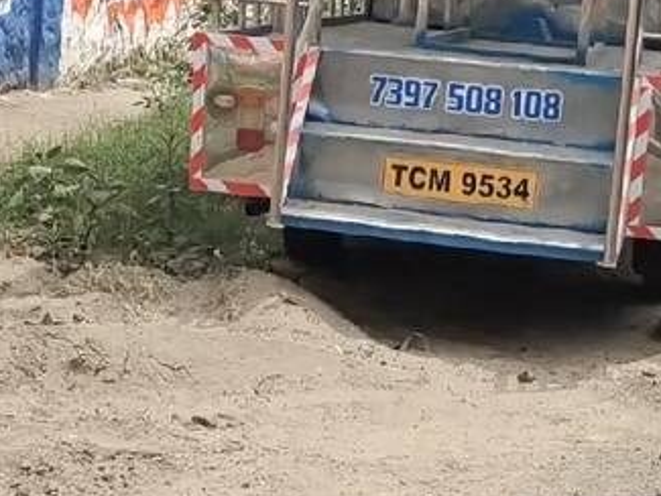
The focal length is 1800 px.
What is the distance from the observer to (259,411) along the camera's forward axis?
648cm

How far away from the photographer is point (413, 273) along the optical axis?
9.28 meters

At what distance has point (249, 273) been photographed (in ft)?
26.9

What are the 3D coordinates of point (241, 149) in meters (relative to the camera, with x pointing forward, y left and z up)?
(8.21, 0.40, 0.44)

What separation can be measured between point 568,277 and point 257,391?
3.17 metres

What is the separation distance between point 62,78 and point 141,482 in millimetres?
10066

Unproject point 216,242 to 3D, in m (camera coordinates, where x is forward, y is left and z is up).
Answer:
(8.68, 0.54, 0.02)

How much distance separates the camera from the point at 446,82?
26.3ft

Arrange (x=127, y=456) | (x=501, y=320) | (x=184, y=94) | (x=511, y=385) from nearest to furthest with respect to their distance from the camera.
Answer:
(x=127, y=456), (x=511, y=385), (x=501, y=320), (x=184, y=94)

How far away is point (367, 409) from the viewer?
659 centimetres

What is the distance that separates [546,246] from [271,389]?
5.32ft

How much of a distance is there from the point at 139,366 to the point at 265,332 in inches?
28.9

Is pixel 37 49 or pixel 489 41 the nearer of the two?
pixel 489 41

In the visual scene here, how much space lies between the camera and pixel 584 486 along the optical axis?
5895 millimetres

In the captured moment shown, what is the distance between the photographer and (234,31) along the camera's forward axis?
8.64 meters

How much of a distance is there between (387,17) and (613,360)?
2.75 meters

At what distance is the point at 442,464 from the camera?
19.8 feet

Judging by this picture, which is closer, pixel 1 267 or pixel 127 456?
pixel 127 456

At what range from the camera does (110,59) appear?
16.4 meters

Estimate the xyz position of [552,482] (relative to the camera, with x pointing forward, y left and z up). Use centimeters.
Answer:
(591, -73, -78)

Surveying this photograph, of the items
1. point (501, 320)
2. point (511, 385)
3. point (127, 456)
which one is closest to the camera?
point (127, 456)

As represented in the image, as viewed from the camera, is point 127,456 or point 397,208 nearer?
point 127,456

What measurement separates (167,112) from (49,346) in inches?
207
